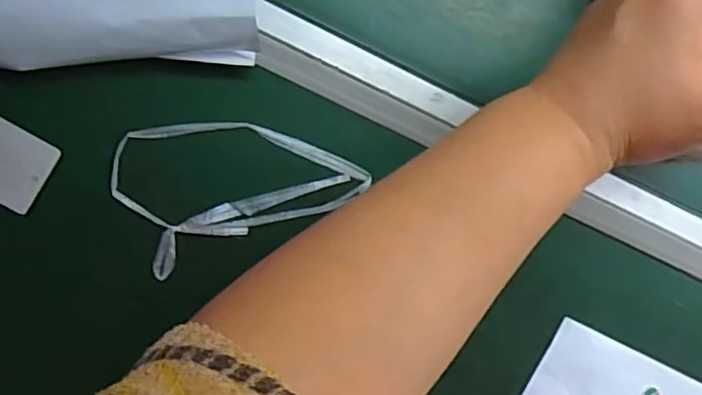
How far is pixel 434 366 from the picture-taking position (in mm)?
263

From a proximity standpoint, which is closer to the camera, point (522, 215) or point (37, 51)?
point (522, 215)

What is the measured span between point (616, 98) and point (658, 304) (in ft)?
0.88

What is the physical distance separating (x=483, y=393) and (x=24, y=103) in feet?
1.25

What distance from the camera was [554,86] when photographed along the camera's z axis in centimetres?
27.4

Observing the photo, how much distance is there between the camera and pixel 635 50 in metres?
0.25

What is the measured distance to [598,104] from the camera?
0.26 metres

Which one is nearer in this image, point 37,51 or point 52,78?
point 37,51

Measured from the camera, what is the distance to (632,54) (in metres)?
0.25

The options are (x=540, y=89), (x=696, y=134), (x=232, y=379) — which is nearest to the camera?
(x=232, y=379)

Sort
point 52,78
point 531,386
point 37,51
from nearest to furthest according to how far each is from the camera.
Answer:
point 37,51, point 52,78, point 531,386

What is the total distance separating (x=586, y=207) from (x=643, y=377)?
0.461 feet

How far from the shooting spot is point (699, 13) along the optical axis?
0.24 m

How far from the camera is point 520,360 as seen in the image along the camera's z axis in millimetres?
460

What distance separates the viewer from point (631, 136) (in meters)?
0.26

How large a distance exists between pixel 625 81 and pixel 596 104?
0.56 inches

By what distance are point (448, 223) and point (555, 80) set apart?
8.5cm

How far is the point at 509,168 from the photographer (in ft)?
0.83

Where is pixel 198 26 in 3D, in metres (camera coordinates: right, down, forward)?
(-0.090, -0.100, 0.364)

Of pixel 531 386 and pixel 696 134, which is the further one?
pixel 531 386

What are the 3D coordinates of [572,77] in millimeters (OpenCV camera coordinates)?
(97, -52, 269)

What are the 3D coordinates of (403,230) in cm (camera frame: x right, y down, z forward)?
(2.1, 1.3, 24.7)

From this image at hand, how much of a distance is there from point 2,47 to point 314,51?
7.51 inches
